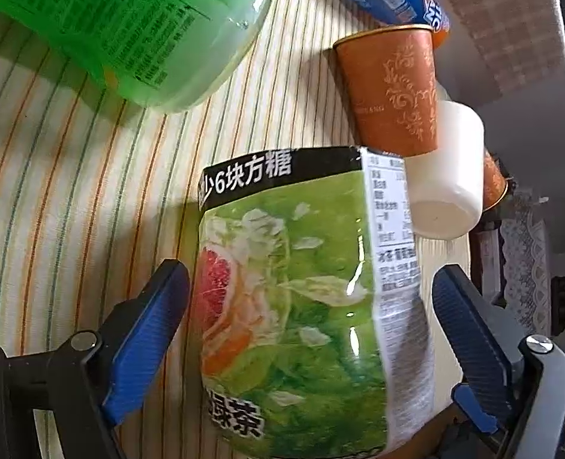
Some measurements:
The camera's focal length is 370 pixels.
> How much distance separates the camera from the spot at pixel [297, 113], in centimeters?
Approx. 20.1 centimeters.
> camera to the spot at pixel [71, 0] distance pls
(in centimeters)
Approx. 6.7 centimeters.
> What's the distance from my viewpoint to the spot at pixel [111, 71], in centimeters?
Approx. 8.8 centimeters.
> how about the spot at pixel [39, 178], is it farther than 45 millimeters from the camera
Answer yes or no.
Yes.
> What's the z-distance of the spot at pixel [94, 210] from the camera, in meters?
Approx. 0.115 meters.
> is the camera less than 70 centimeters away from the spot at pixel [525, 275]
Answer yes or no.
No.
